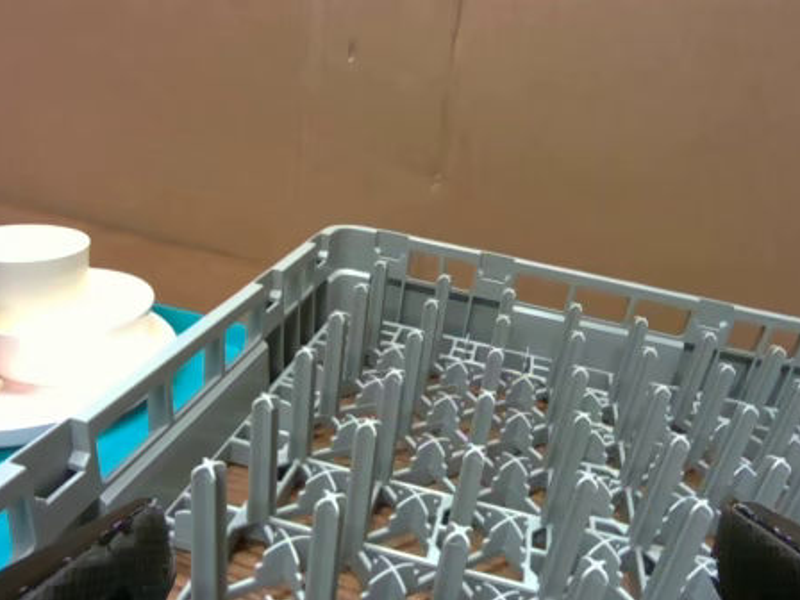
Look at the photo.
### In a left-to-right mirrored copy of this picture, which half holds the part of the round white plate at [25, 409]: left or right?
[1] right
[2] left
1

### Sliding the camera sideways to get the round white plate at [25, 409] out of the shot quickest, which way should it move, right or left?
[1] left
[2] right
2

